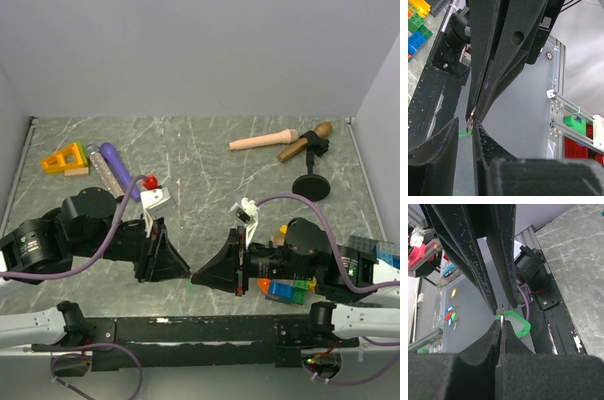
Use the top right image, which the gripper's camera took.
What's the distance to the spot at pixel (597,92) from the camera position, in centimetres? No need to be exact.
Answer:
approximately 165 cm
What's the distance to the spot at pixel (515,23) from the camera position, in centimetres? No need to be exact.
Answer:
approximately 12 cm
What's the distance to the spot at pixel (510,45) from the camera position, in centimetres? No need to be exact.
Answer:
approximately 13 cm
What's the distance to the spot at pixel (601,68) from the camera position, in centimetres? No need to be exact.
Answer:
approximately 134 cm
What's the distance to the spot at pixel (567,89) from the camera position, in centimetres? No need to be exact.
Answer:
approximately 165 cm
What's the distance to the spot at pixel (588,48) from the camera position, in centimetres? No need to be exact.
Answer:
approximately 116 cm
